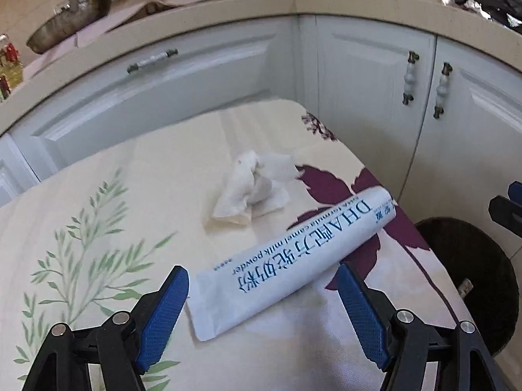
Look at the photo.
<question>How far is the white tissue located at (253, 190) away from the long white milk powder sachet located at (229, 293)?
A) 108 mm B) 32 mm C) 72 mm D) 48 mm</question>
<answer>C</answer>
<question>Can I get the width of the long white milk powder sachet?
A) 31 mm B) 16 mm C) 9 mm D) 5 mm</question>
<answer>A</answer>
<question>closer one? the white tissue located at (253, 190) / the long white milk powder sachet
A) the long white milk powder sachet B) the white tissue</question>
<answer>A</answer>
